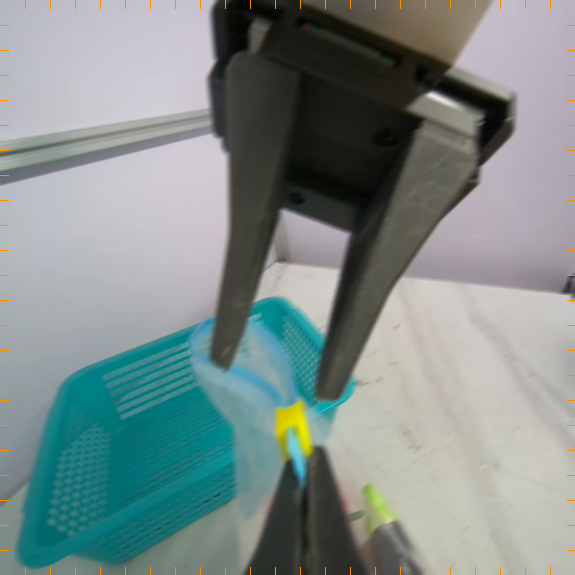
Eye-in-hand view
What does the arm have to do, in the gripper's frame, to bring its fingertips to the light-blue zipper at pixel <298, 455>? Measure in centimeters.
0.2cm left, 1.0cm up and 0.3cm back
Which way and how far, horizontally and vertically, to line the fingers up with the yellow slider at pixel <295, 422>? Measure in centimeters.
0.3cm left and 1.1cm up
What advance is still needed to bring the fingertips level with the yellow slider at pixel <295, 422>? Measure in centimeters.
0.6cm
